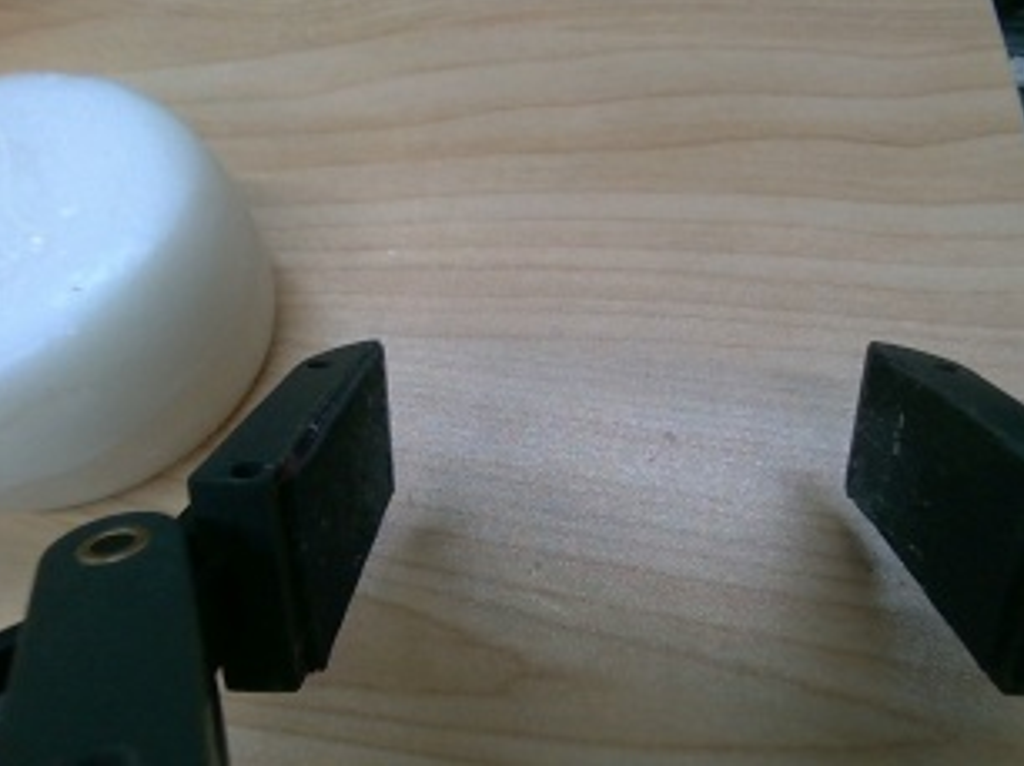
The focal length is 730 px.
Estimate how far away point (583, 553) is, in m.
0.11
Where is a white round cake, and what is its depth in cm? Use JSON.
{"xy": [61, 272], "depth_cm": 9.3}
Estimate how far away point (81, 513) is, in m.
0.11
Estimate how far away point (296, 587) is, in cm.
6.7
